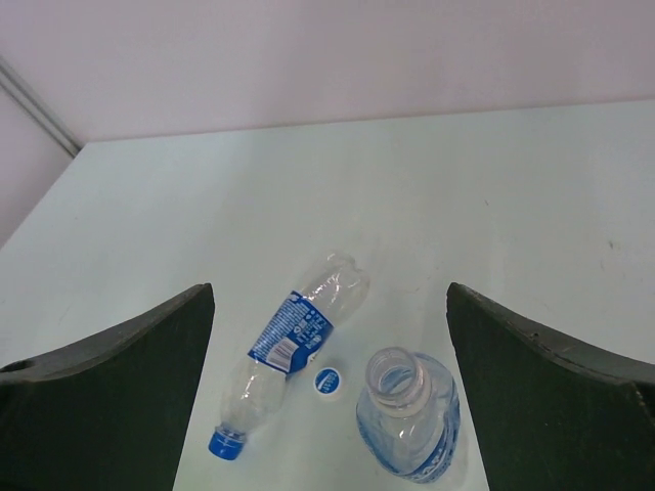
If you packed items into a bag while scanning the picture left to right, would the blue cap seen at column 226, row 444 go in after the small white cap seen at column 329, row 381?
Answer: no
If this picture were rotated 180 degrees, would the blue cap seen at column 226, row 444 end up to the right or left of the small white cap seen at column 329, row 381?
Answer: right
